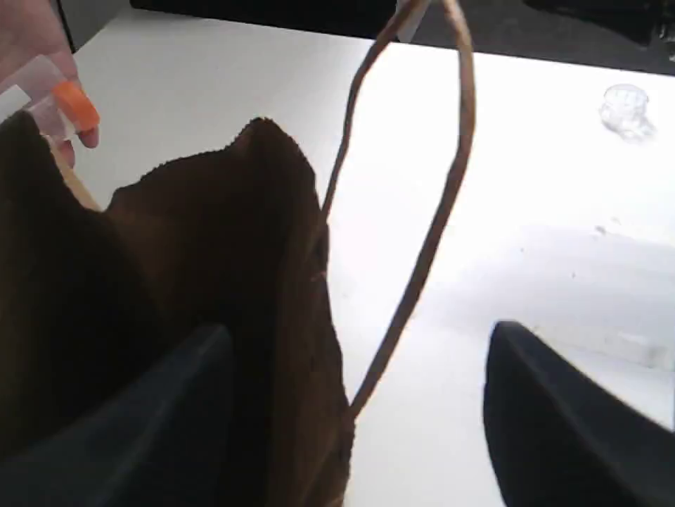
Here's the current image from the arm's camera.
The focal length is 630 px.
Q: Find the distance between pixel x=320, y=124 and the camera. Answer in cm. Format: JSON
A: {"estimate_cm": 64}
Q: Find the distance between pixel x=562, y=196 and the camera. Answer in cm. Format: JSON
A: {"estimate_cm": 55}
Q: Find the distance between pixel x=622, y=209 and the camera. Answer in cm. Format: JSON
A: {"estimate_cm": 53}
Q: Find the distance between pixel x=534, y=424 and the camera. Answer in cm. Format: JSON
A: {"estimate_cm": 10}
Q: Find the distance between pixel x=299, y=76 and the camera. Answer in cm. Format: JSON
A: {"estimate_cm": 70}
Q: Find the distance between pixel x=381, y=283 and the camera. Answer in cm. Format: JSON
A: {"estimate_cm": 51}
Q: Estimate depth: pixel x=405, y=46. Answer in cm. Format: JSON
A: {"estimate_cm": 72}
